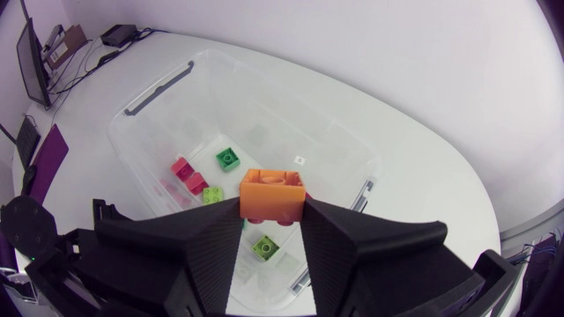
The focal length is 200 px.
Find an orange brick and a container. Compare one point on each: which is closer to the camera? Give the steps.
Orange brick: at (272, 194), depth: about 9.1 cm
Container: at (159, 88), depth: about 23.2 cm
Compare the depths: 9.1 < 23.2
Closer to the camera: orange brick
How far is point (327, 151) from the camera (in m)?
0.23
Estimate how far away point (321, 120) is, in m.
0.21
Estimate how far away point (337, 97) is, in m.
0.46
